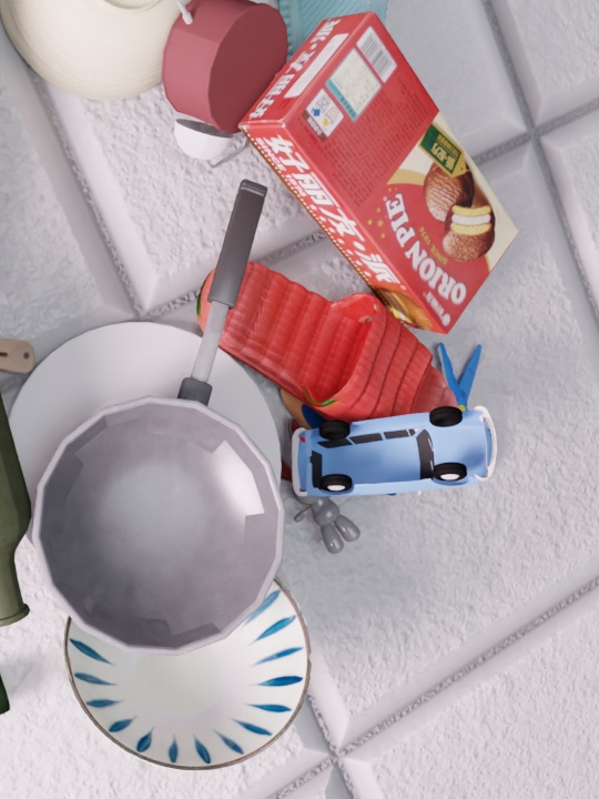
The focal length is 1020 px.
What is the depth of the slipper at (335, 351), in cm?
80.1
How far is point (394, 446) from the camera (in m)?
0.739
